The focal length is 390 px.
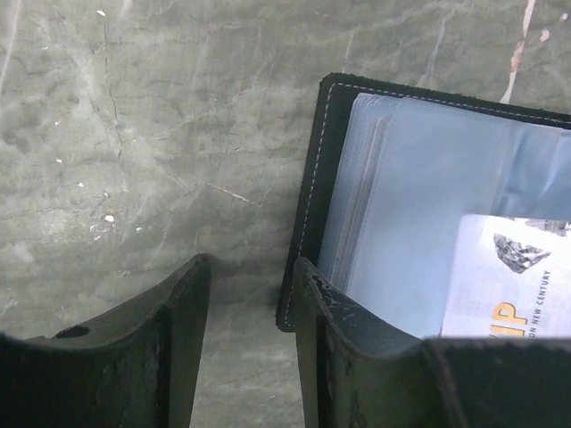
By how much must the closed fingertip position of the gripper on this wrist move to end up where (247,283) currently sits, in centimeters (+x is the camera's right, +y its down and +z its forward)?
(-0.2, 1.0, 0.9)

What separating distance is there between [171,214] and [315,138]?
0.060 metres

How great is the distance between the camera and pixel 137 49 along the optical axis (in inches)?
4.83

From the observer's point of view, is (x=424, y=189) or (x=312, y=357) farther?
(x=424, y=189)

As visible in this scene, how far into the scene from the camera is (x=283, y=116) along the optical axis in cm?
13.9

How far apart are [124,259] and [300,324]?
0.074 meters

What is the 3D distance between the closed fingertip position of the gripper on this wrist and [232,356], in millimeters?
49

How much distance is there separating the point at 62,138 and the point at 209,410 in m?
0.133

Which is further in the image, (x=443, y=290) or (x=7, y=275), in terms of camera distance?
(x=443, y=290)

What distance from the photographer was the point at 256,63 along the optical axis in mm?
131

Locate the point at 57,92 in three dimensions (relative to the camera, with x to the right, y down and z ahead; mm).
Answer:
(-75, -40, 122)

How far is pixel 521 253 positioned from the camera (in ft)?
0.490

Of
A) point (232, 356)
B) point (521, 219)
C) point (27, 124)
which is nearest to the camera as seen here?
point (27, 124)

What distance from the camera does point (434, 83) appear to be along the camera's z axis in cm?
14.6

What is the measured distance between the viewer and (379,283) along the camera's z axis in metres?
0.150

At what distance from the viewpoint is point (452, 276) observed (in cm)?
15.8

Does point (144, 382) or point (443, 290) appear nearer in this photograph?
point (144, 382)

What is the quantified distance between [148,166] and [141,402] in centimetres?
8.8

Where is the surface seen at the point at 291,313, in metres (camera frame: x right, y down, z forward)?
(0.002, 0.042, 0.164)

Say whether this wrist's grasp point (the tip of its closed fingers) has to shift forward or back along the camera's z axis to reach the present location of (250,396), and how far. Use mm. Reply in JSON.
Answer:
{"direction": "forward", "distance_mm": 29}

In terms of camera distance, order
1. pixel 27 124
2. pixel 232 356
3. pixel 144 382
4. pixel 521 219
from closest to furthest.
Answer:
pixel 144 382 < pixel 27 124 < pixel 521 219 < pixel 232 356

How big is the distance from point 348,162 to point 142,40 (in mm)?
80

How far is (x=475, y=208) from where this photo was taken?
0.150 meters

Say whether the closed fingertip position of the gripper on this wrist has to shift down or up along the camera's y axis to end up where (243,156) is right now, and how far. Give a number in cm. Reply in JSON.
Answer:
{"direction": "up", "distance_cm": 3.9}

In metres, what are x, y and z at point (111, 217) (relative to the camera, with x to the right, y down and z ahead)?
(-0.064, 0.001, 0.138)

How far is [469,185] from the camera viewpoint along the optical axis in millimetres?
147

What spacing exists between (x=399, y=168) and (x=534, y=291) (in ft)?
0.241
